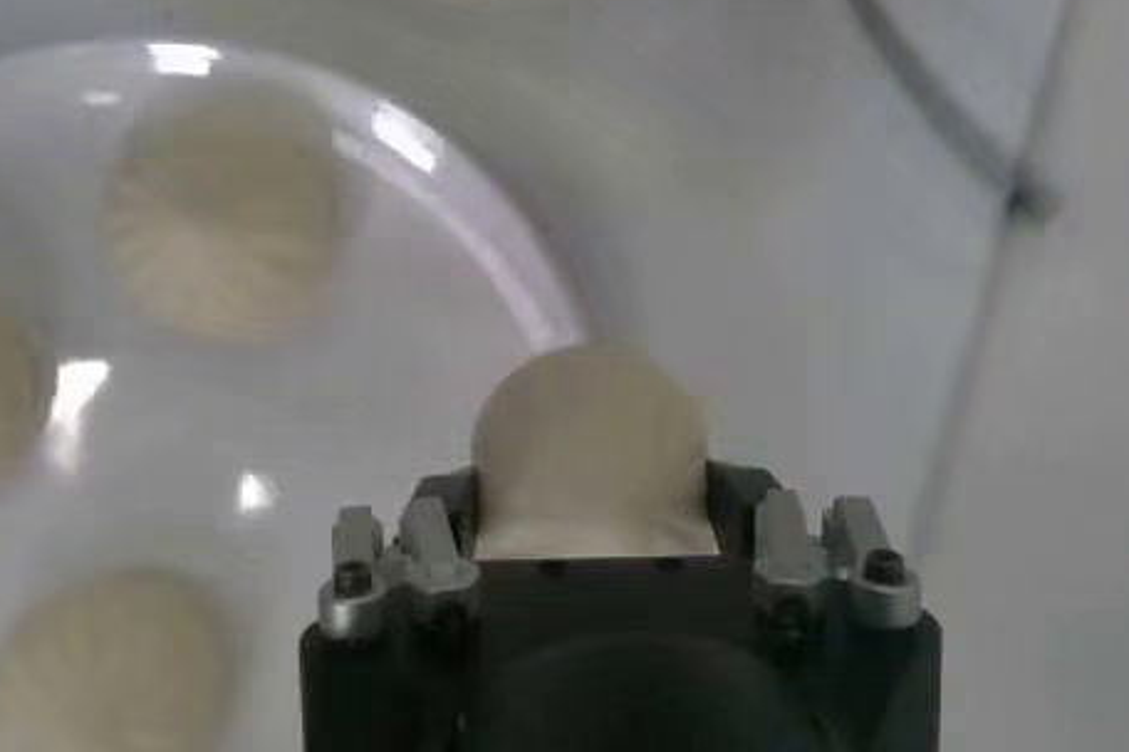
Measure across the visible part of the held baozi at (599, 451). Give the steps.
Actual size ≈ 6.6 cm
Endpoints: (471, 456), (706, 448)
Apparent size = √((706 − 471)² + (456 − 448)²) = 235 px
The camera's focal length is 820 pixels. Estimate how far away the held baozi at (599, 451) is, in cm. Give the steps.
Depth = focal length × actual size ÷ apparent size = 820 × 6.6 ÷ 235 = 23.0 cm
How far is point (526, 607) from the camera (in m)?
0.15
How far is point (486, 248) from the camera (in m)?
0.33
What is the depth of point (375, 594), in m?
0.15
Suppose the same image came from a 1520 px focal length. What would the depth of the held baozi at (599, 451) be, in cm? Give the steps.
Depth = focal length × actual size ÷ apparent size = 1520 × 6.6 ÷ 235 = 42.7 cm
